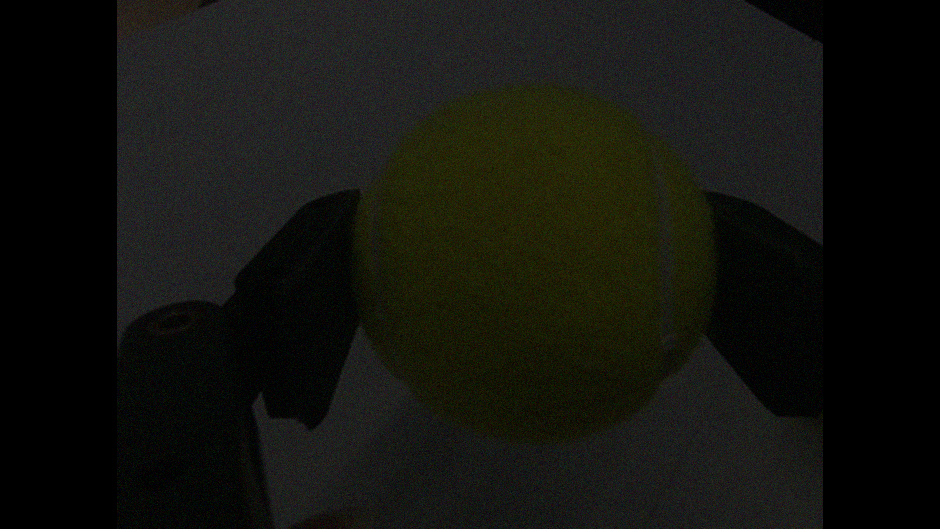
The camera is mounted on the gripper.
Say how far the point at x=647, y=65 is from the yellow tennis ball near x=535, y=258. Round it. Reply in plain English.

The distance is about 26 centimetres.

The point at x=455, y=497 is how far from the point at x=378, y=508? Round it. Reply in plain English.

About 2 centimetres apart.

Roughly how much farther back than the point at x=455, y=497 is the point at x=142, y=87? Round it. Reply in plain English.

7 centimetres, approximately.

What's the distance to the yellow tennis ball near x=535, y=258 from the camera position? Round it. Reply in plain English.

Estimated at 6 centimetres.

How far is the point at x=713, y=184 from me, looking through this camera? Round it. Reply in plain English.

It's about 23 centimetres away.

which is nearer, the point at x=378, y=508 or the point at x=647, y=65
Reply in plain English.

the point at x=378, y=508

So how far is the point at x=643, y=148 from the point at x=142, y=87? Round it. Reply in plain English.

They're about 24 centimetres apart.

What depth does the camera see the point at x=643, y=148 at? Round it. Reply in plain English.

Its depth is about 6 centimetres.

